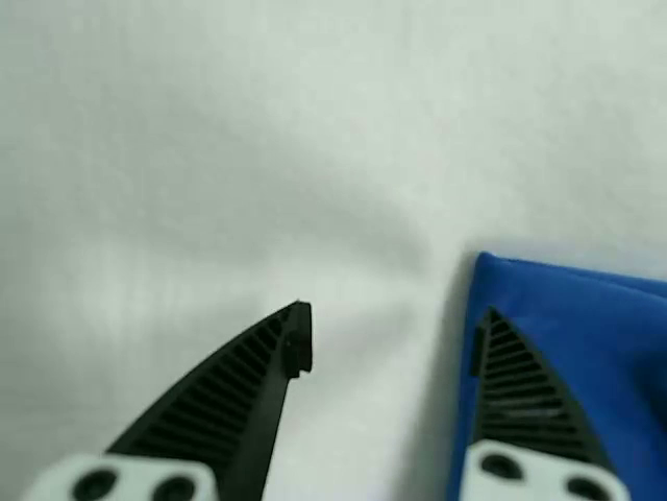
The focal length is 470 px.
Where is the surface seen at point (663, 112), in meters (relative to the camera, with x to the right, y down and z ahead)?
(0.087, -0.037, 0.124)

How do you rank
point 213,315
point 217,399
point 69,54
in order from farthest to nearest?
point 213,315
point 69,54
point 217,399

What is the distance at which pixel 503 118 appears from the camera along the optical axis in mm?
125

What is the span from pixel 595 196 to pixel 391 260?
0.059 metres

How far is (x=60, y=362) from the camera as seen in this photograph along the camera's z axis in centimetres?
14.7

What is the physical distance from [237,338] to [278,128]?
55 millimetres

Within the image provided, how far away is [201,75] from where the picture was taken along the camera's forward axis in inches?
4.74

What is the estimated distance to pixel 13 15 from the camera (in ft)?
0.378

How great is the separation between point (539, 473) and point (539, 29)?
102 mm

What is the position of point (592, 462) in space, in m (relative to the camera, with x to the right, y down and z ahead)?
(0.042, 0.034, 0.076)

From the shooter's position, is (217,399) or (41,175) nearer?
(217,399)

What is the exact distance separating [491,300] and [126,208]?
0.108m

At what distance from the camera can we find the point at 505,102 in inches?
4.85

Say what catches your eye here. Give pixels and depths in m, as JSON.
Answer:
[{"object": "blue cloth", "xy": [584, 346], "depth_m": 0.144}]

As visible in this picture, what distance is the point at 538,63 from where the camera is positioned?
0.394 ft

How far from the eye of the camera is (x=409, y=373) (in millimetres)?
149

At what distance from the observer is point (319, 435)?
156 millimetres

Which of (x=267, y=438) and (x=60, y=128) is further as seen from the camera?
(x=60, y=128)
